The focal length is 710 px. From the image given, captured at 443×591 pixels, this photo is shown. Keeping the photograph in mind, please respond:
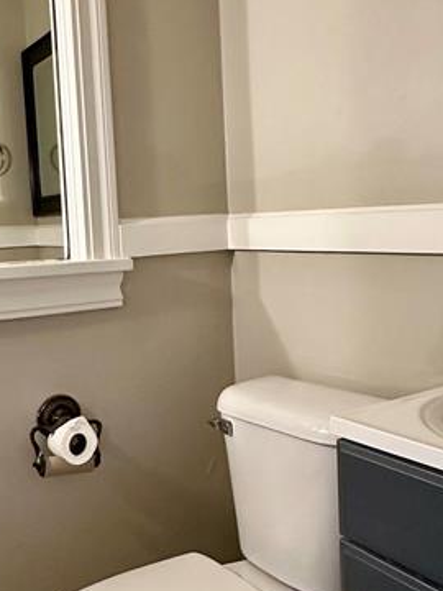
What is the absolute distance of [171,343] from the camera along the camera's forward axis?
178cm

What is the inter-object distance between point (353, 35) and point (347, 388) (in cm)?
73

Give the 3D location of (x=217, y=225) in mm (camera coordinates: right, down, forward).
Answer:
(-11, -176, 1803)

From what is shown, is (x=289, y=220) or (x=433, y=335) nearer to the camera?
(x=433, y=335)

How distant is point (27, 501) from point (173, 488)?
38cm

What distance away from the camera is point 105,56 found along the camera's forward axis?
1604 mm

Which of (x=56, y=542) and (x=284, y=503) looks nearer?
(x=284, y=503)

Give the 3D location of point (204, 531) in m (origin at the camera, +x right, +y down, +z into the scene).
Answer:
(-0.05, 0.62, 1.86)

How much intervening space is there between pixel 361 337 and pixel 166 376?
53cm

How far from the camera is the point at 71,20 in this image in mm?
1578

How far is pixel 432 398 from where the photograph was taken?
104 cm

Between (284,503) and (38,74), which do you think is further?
(38,74)

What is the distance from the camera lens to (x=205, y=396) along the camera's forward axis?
6.04 ft

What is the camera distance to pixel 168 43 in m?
1.71

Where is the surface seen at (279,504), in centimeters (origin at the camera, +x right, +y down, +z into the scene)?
(11, 39, 132)

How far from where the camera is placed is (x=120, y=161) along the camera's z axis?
1.66 m

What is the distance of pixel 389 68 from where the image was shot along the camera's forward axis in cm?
136

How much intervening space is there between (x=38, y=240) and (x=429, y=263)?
37.0 inches

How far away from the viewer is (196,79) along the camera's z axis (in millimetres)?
1760

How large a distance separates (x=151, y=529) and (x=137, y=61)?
3.73 ft

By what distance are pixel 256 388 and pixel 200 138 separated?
681 mm
